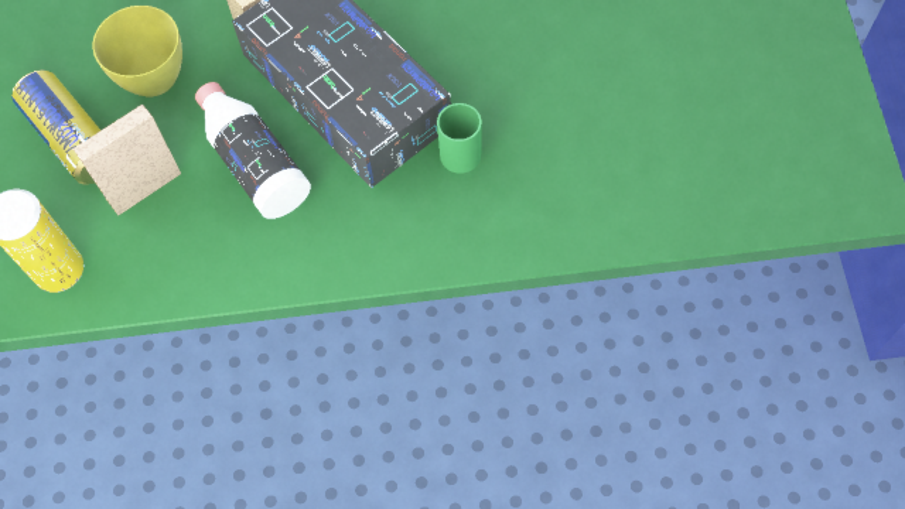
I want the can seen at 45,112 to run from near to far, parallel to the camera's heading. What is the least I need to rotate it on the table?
37°

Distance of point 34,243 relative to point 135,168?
14 centimetres

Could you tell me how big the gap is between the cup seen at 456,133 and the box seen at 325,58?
1 centimetre

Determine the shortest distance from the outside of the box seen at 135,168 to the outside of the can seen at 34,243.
6 centimetres

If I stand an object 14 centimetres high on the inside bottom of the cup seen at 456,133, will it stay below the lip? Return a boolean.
False

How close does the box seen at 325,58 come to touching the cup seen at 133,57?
6 centimetres

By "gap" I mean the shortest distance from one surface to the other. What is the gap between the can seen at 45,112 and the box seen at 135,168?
3 centimetres

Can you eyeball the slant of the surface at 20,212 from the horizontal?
0°

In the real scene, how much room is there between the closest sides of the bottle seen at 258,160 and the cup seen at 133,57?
4 centimetres

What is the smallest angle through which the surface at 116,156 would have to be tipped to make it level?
90°

